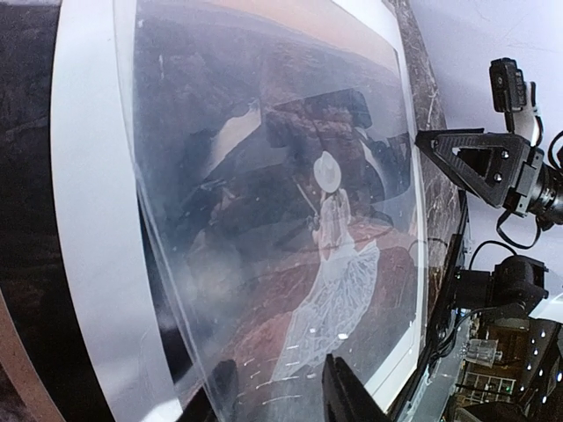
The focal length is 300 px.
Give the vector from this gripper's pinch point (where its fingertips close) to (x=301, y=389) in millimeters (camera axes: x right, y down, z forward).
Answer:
(13, 44, 55)

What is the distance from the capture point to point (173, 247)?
0.313ft

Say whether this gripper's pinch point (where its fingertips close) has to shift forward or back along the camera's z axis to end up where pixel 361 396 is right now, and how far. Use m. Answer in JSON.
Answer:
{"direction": "back", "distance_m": 0.027}

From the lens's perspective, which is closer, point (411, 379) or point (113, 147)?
point (113, 147)

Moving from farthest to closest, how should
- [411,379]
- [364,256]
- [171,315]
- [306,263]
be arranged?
[411,379] → [364,256] → [306,263] → [171,315]

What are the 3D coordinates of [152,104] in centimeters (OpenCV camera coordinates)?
(-3.9, -3.5, 8.8)

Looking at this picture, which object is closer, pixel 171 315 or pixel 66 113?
pixel 66 113

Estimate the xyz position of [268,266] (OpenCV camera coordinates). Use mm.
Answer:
(-2, 23, 127)

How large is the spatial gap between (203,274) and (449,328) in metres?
0.462

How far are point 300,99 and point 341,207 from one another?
0.065 m

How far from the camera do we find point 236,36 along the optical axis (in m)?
0.112

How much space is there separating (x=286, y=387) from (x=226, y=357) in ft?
0.159

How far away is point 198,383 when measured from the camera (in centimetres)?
10.1

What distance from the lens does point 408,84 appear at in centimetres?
27.3

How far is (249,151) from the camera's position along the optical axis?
11.9 centimetres

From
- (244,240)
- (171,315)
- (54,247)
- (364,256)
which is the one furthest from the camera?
(364,256)

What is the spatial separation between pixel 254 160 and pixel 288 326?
0.260 ft

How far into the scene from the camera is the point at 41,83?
63mm

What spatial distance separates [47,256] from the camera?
2.60 inches

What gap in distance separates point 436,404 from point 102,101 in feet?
2.323

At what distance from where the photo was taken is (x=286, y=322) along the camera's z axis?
0.448 ft

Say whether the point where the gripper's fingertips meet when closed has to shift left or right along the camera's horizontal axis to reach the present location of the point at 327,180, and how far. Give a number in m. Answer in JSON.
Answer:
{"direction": "right", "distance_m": 0.026}

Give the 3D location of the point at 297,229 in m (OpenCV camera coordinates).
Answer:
(0.011, 0.008, 0.141)

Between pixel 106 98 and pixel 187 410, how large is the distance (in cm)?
8.9

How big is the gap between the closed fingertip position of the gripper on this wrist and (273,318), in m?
0.038

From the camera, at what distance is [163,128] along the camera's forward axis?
92 millimetres

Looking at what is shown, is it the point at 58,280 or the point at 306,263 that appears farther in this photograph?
the point at 306,263
